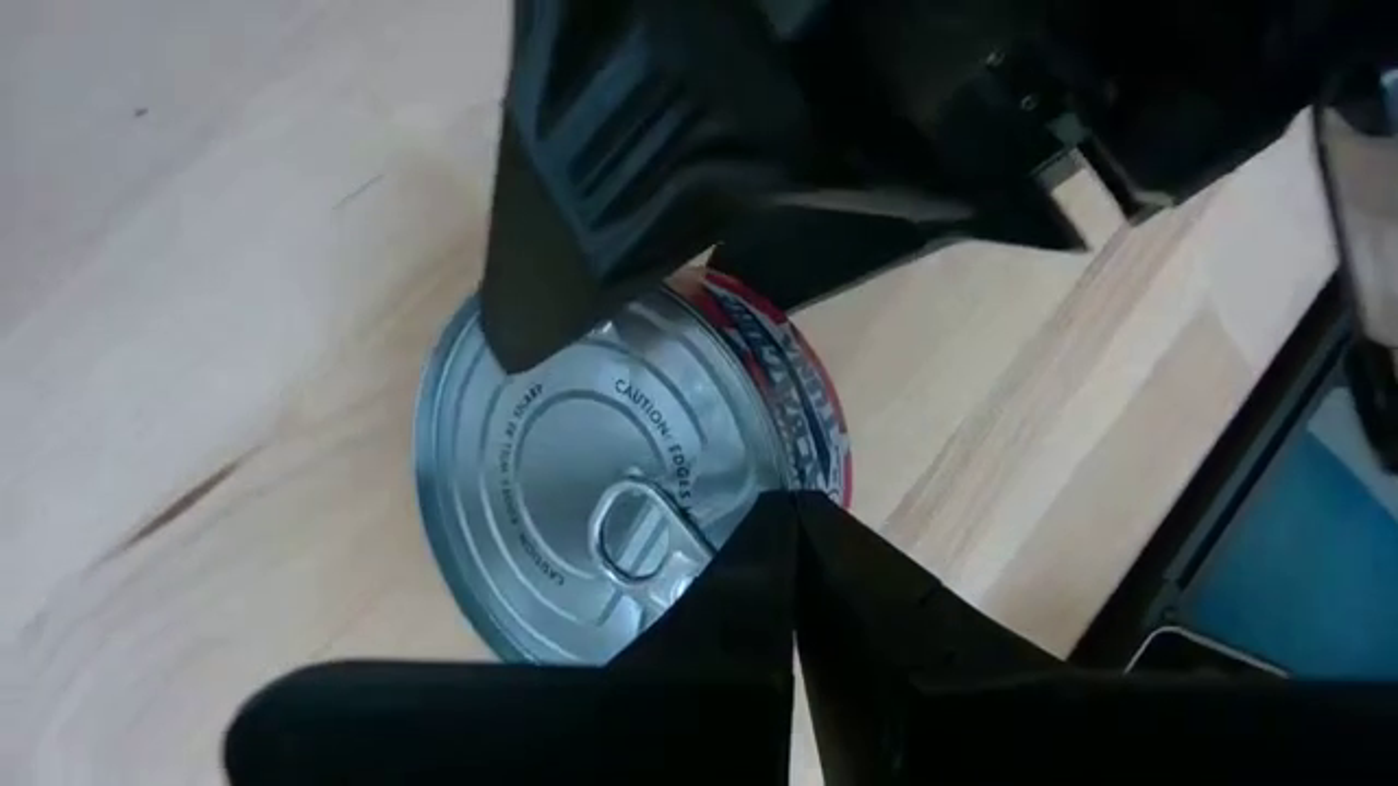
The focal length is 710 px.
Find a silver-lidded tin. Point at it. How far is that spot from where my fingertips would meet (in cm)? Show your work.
Where the fingertips would meet: pixel (770, 524), depth ≈ 11.0 cm
Silver-lidded tin: pixel (599, 459), depth ≈ 11.9 cm
Forward = object depth − fingertip depth = 11.9 − 11.0 = 0.9 cm
Right of the fingertips ≈ -2.8 cm
Down from the fingertips ≈ -0.9 cm
Straight-line distance = √(forward² + right² + down²) = √(0.9² + (-2.8)² + (-0.9)²) = 3.1 cm
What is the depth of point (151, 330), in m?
0.148
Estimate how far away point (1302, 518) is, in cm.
28.6
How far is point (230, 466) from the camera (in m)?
0.154
